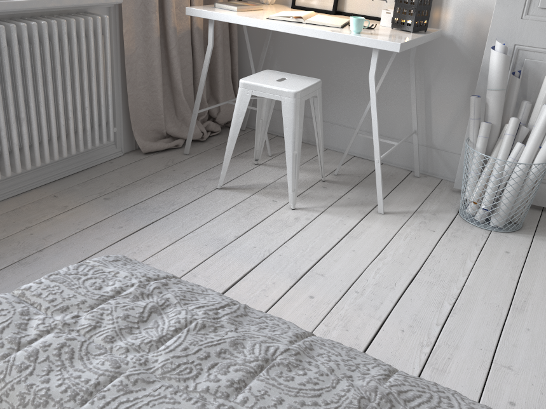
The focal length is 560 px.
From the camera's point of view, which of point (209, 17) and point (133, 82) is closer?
point (209, 17)

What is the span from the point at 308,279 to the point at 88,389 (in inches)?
55.1

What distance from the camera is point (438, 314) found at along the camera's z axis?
1.92m

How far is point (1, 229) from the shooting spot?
7.27 ft

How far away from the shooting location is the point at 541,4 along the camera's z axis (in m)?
2.42

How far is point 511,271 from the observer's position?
7.27ft

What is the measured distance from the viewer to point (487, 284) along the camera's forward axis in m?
2.12

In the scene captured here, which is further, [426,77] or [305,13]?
[426,77]

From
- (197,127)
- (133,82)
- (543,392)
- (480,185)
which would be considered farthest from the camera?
(197,127)

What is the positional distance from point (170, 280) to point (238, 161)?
6.87 ft

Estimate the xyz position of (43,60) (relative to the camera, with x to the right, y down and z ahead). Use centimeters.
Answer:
(-95, -60, 234)

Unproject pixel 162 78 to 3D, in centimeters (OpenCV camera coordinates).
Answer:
(-59, -67, 299)

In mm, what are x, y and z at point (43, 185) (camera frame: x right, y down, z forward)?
(-1046, -86, 2601)

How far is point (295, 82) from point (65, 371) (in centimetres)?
201

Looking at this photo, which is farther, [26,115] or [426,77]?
[426,77]

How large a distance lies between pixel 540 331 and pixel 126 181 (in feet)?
6.14

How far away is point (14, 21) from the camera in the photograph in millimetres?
2191

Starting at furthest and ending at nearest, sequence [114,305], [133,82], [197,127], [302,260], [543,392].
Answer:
[197,127], [133,82], [302,260], [543,392], [114,305]

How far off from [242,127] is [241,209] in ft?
3.67

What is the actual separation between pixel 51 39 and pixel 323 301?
1528 millimetres

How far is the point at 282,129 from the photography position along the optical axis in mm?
3471

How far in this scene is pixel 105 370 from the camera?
0.74 meters

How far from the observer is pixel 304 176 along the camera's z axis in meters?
2.93
